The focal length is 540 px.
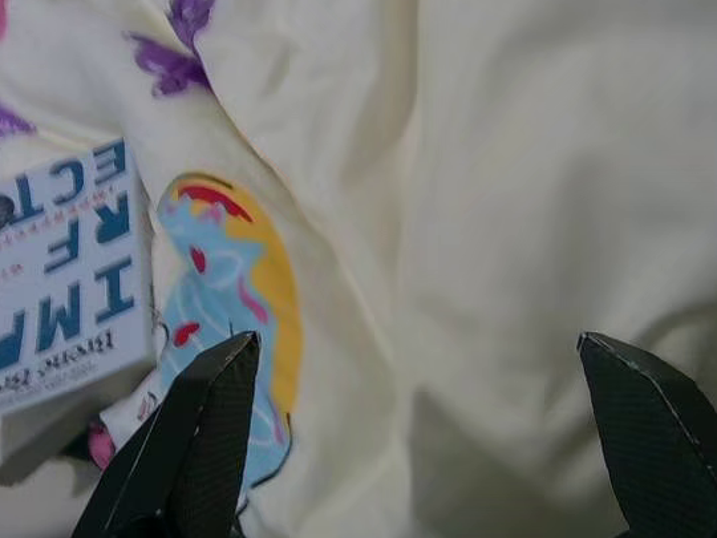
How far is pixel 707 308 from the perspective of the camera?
0.117 m

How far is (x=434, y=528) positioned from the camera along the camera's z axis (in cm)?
14.9

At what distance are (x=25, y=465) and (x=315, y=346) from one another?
0.245 m

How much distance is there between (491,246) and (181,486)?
0.108 meters

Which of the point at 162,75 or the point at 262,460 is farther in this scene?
the point at 162,75

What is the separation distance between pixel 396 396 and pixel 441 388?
20 mm

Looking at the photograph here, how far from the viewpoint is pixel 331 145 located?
9.06 inches

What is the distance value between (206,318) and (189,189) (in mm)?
67

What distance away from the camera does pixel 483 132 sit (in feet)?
0.527

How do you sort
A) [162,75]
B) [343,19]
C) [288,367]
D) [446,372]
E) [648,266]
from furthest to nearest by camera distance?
[162,75] → [343,19] → [288,367] → [446,372] → [648,266]

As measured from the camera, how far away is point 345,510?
0.168 meters

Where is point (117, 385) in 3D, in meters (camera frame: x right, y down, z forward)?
(-0.130, 0.063, 0.292)

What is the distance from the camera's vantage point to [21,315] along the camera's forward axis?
336 millimetres

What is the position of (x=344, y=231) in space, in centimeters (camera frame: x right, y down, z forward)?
(-0.5, -1.4, 20.9)

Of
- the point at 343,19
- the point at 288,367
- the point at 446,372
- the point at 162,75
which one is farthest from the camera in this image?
the point at 162,75

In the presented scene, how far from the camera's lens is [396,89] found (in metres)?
0.221

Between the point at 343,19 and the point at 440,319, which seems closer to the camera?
the point at 440,319

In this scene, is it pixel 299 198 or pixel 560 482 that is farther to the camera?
pixel 299 198

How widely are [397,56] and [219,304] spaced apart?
130 millimetres

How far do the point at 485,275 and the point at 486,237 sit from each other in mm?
11

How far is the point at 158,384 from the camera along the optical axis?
0.851 feet

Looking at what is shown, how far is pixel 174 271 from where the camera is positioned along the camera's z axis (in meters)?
0.299

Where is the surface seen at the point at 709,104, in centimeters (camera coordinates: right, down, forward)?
(8.0, -3.8, 12.1)
